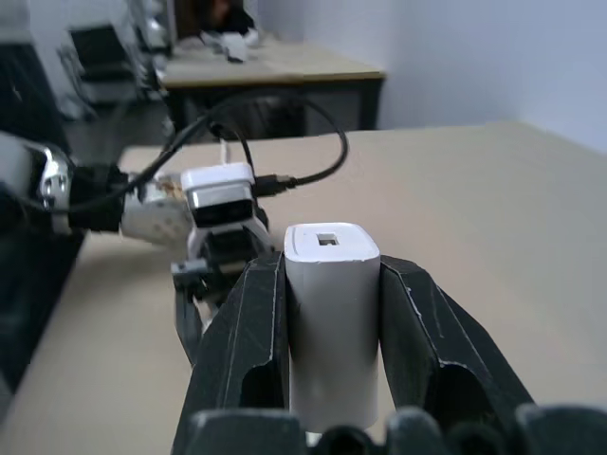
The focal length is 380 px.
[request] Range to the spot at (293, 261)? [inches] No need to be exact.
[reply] 3
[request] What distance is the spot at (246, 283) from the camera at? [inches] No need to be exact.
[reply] 3
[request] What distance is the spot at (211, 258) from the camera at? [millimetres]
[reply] 275
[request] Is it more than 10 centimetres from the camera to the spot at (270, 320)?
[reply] No.
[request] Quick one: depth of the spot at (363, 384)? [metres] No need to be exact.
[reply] 0.09
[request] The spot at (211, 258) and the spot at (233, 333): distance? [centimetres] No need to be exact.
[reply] 22
